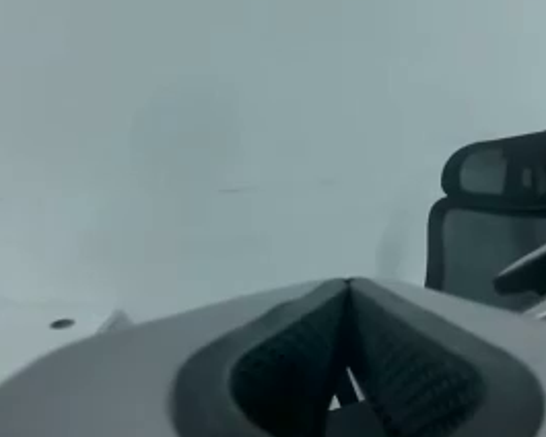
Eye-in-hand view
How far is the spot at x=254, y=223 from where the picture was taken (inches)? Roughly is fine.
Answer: 36
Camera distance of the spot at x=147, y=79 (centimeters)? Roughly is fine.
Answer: 82
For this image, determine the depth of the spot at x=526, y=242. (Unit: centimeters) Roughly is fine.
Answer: 51
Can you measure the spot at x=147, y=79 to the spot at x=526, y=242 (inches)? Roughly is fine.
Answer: 40
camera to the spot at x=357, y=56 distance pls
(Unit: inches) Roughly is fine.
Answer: 34
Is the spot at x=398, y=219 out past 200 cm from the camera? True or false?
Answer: false
